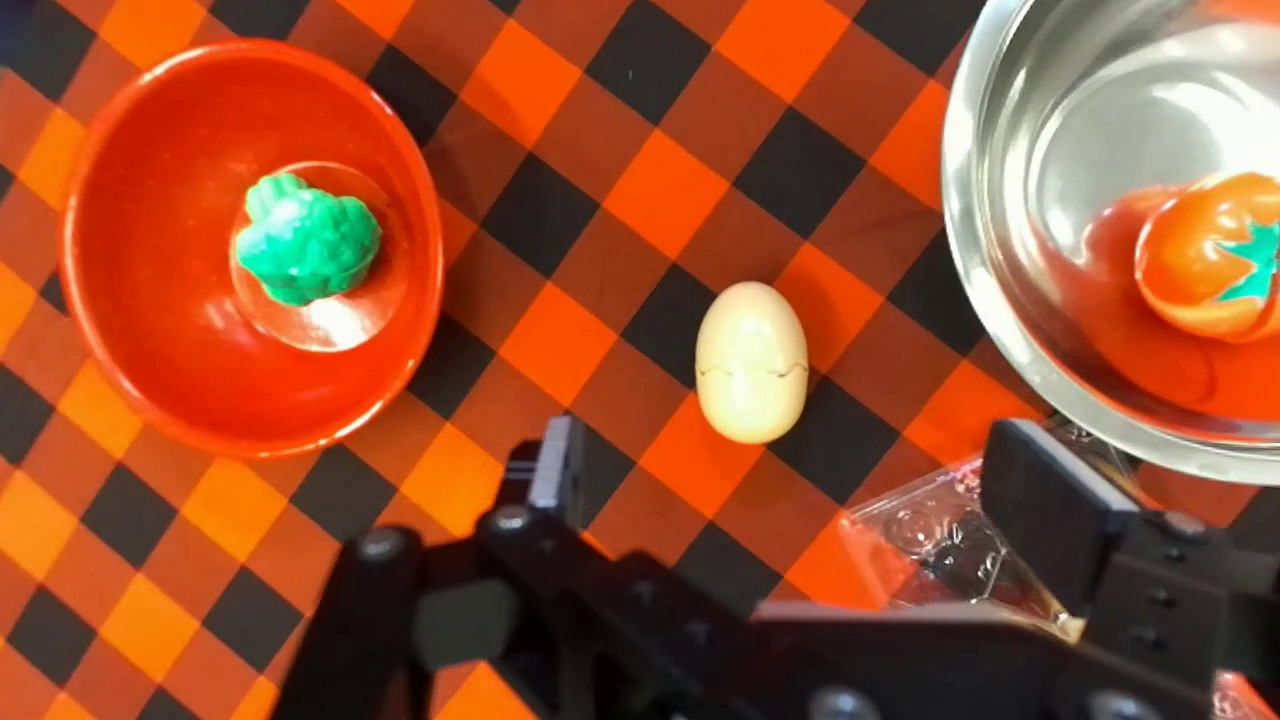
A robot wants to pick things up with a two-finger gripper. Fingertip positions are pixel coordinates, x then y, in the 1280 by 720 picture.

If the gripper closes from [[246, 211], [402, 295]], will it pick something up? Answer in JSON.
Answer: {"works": true}

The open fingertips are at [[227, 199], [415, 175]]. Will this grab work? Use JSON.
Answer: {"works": false, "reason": "slips"}

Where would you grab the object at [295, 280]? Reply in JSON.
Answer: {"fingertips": [[322, 332], [328, 170]]}

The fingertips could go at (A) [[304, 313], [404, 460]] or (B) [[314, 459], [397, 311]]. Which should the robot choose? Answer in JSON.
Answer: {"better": "A", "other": "slips"}

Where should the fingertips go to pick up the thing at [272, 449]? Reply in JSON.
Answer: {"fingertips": [[264, 201], [349, 13]]}

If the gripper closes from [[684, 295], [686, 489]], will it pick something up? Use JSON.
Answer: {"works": false, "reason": "slips"}

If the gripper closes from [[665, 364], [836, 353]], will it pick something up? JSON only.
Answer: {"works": true}

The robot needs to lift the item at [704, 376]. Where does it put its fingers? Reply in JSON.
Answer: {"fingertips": [[673, 358], [829, 359]]}

